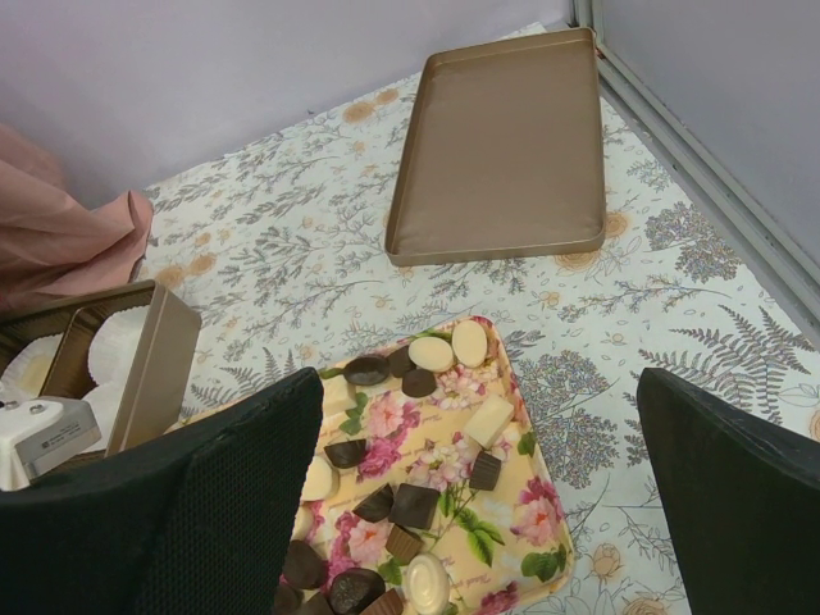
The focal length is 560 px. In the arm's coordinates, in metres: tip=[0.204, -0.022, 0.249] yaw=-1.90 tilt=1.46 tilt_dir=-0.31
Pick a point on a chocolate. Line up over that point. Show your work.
Chocolate: pixel (417, 499)
Going straight down, the gripper lands at: (566, 549)
Gap right in the image: about -0.097 m
Gap up in the image: about 0.034 m
Image right, in the arm's axes = (cos(yaw), sin(yaw)) = (cos(-1.90), sin(-1.90)) = (-0.323, -0.946)
Image up, in the arm's axes = (-sin(yaw), cos(yaw)) = (0.946, -0.323)
Move = gap right * image right + gap up * image up = -0.097 * (-0.323, -0.946) + 0.034 * (0.946, -0.323) = (0.063, 0.081) m
Goal = tip + move = (0.204, -0.022) + (0.063, 0.081) = (0.267, 0.059) m
Length of the move = sqrt(0.063^2 + 0.081^2) = 0.103 m
Lined up before the move (within 0.02 m)? 0.103 >= 0.02, so no
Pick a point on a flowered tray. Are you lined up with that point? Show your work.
Flowered tray: pixel (496, 537)
Going straight down, the gripper lands at: (566, 549)
Gap right in the image: about -0.046 m
Gap up in the image: about 0.012 m
Image right, in the arm's axes = (cos(yaw), sin(yaw)) = (cos(-1.90), sin(-1.90)) = (-0.323, -0.946)
Image up, in the arm's axes = (-sin(yaw), cos(yaw)) = (0.946, -0.323)
Move = gap right * image right + gap up * image up = -0.046 * (-0.323, -0.946) + 0.012 * (0.946, -0.323) = (0.026, 0.040) m
Goal = tip + move = (0.204, -0.022) + (0.026, 0.040) = (0.230, 0.018) m
Length of the move = sqrt(0.026^2 + 0.040^2) = 0.048 m
Lined up (within 0.02 m)? 0.048 >= 0.02, so no
